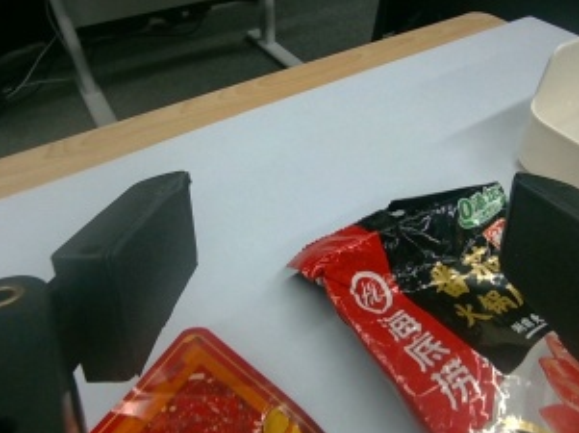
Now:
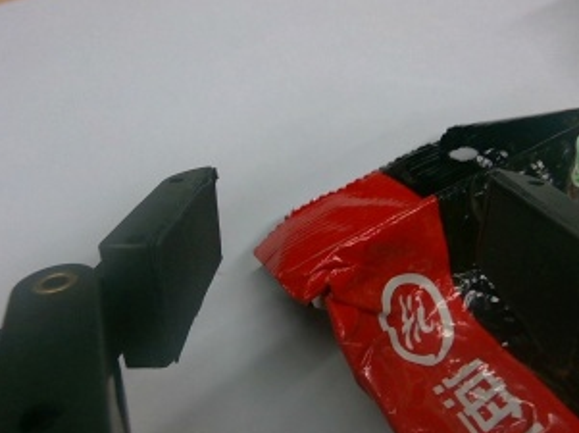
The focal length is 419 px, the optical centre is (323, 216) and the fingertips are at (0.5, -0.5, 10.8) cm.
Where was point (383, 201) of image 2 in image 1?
[352, 236]
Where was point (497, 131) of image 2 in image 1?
[416, 201]
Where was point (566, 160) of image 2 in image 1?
[455, 214]
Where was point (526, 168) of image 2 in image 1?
[431, 218]
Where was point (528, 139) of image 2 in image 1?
[432, 204]
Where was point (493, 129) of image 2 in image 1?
[415, 200]
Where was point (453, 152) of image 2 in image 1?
[392, 212]
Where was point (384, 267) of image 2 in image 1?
[353, 266]
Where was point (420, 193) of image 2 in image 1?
[371, 232]
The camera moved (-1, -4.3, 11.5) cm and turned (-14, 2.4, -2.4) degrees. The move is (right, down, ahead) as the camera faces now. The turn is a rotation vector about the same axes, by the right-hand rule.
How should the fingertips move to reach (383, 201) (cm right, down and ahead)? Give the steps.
In image 1: (352, 236)
Lens distortion: small
With the camera's turn undone = (352, 236) rotated by (14, -2.4, 2.4) degrees = (336, 133)
Shift in y = 133 - 201 = -68 px
Pixels from centre = 133 - 216 = -83 px
Depth = (focal length * move down - pixels from centre * move ahead) / shift = (419 * (-4.3) - (-83) * 11.5) / (-68) = (-1801.7 - (-954.5)) / (-68) = -847.2 / (-68) = 12.5 cm
Right of the camera = (x - centre x) * depth / focal length = (383 - 323) * 12.5 / 419 = 1.8 cm
Down from the camera = (y - centre y) * depth / focal length = (201 - 216) * 12.5 / 419 = -0.4 cm
Offset = (right, down, depth) - fingertips = (1.8, -0.4, 12.5) - (0.5, -0.5, 10.8) = (1.3, 0.1, 1.7) cm
Would closing now pinch that exact spot? no
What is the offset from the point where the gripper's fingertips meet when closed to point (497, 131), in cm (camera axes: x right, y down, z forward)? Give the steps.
In image 1: (416, 201)
Lens distortion: small
With the camera's turn undone = (416, 201) rotated by (14, -2.4, 2.4) degrees = (404, 100)
Shift in x = 404 - 497 = -93 px
Pixels from centre = 404 - 323 = 81 px
Depth = (focal length * move right - pixels from centre * move ahead) / shift = (419 * (-1) - 81 * 11.5) / (-93) = (-419 - 931.5) / (-93) = -1350.5 / (-93) = 14.5 cm
Right of the camera = (x - centre x) * depth / focal length = (497 - 323) * 14.5 / 419 = 6.0 cm
Down from the camera = (y - centre y) * depth / focal length = (131 - 216) * 14.5 / 419 = -2.9 cm
Offset = (right, down, depth) - fingertips = (6.0, -2.9, 14.5) - (0.5, -0.5, 10.8) = (5.5, -2.4, 3.7) cm
Would closing now pinch that exact spot? no
